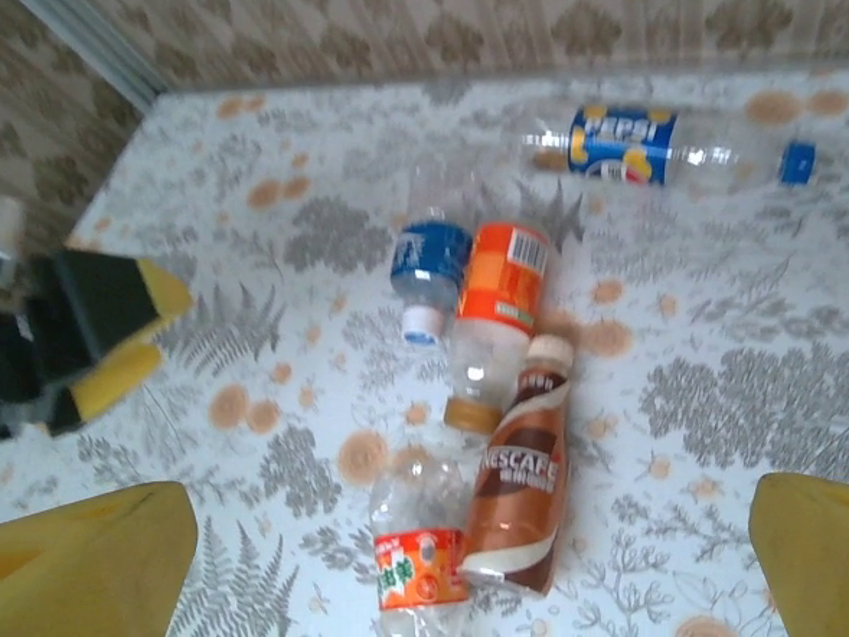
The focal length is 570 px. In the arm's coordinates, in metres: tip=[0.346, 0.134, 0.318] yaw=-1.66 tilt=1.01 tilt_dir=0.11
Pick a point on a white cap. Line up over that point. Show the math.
White cap: pixel (424, 323)
Going straight down, the gripper lands at: (624, 591)
Error right in the picture ≈ -0.116 m
Error up in the picture ≈ 0.181 m
Picture right, in the arm's axes = (cos(yaw), sin(yaw)) = (cos(-1.66), sin(-1.66)) = (-0.089, -0.996)
Picture up, in the arm's axes = (-sin(yaw), cos(yaw)) = (0.996, -0.089)
Move = error right × picture right + error up × picture up = -0.116 × (-0.089, -0.996) + 0.181 × (0.996, -0.089) = (0.191, 0.099) m
New position = tip + move = (0.346, 0.134) + (0.191, 0.099) = (0.537, 0.233) m
Length of the move = √(0.191² + 0.099²) = 0.215 m
Lined up before moving (within 0.02 m)? 0.215 ≥ 0.02, so no
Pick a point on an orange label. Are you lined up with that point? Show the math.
Orange label: pixel (418, 561)
Going straight down, the gripper lands at: (624, 591)
Error right in the picture ≈ -0.112 m
Error up in the picture ≈ 0.017 m
Picture right, in the arm's axes = (cos(yaw), sin(yaw)) = (cos(-1.66), sin(-1.66)) = (-0.089, -0.996)
Picture up, in the arm's axes = (-sin(yaw), cos(yaw)) = (0.996, -0.089)
Move = error right × picture right + error up × picture up = -0.112 × (-0.089, -0.996) + 0.017 × (0.996, -0.089) = (0.027, 0.110) m
New position = tip + move = (0.346, 0.134) + (0.027, 0.110) = (0.373, 0.244) m
Length of the move = √(0.027² + 0.110²) = 0.113 m
Lined up (within 0.02 m)? 0.113 ≥ 0.02, so no
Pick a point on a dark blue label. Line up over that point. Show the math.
Dark blue label: pixel (620, 143)
Going straight down, the gripper lands at: (624, 591)
Error right in the picture ≈ 0.049 m
Error up in the picture ≈ 0.297 m
Picture right, in the arm's axes = (cos(yaw), sin(yaw)) = (cos(-1.66), sin(-1.66)) = (-0.089, -0.996)
Picture up, in the arm's axes = (-sin(yaw), cos(yaw)) = (0.996, -0.089)
Move = error right × picture right + error up × picture up = 0.049 × (-0.089, -0.996) + 0.297 × (0.996, -0.089) = (0.291, -0.075) m
New position = tip + move = (0.346, 0.134) + (0.291, -0.075) = (0.637, 0.059) m
Length of the move = √(0.291² + (-0.075)²) = 0.301 m
Lined up before moving (within 0.02 m)? 0.301 ≥ 0.02, so no
